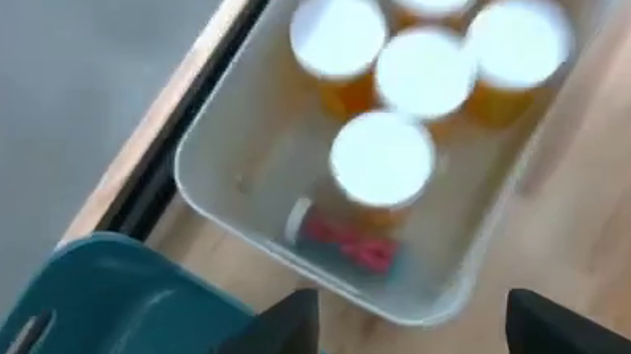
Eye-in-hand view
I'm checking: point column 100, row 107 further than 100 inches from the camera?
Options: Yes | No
No
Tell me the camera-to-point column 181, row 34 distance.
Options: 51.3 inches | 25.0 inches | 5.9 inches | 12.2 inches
51.3 inches
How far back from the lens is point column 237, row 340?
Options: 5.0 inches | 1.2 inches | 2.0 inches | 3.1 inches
3.1 inches
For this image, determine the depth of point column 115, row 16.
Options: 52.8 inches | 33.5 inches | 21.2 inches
52.8 inches
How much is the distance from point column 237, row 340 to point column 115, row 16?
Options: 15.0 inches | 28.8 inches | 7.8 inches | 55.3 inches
55.3 inches
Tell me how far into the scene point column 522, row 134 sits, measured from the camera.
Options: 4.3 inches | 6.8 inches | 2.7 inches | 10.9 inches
10.9 inches
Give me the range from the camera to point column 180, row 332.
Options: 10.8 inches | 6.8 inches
10.8 inches
